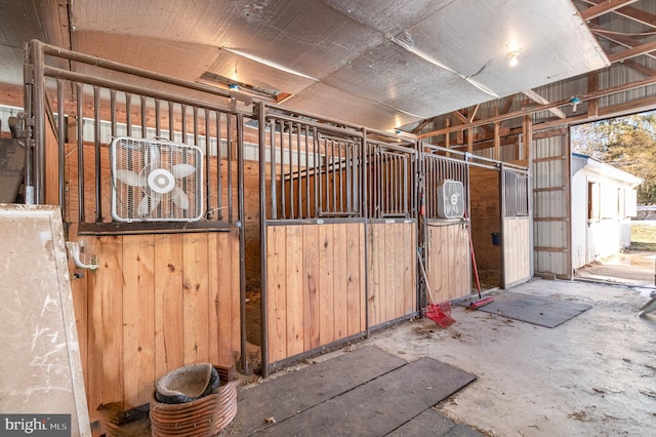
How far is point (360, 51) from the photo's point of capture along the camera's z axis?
289 centimetres

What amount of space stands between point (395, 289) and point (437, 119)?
588cm

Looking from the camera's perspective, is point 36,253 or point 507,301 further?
point 507,301

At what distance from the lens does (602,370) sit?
2373 mm

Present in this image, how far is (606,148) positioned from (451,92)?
12.6 m

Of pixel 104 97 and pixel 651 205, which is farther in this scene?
pixel 651 205

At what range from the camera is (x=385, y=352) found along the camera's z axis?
2742mm

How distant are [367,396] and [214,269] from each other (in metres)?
1.37

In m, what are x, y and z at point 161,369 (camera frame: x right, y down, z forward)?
(-1.06, 0.96, 1.93)

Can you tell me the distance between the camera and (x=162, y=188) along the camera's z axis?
1.81 m

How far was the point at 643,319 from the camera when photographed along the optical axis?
354cm

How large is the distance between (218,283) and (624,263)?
10887 mm

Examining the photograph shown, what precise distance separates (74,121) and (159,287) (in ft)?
10.1

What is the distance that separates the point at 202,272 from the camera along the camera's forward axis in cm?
211

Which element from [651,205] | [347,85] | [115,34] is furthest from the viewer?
[651,205]

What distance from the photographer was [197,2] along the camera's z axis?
2.16 metres

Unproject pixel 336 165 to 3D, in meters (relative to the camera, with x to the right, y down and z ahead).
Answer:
(0.14, -0.84, 4.82)

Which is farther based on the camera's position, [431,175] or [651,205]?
[651,205]

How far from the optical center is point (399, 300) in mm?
3512

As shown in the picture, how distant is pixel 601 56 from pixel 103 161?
18.5 feet

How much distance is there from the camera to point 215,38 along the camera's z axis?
2.58 meters

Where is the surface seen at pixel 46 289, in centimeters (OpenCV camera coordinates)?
(-119, 30, 128)

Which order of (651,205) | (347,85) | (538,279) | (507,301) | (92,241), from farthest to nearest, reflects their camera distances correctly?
(651,205)
(538,279)
(507,301)
(347,85)
(92,241)
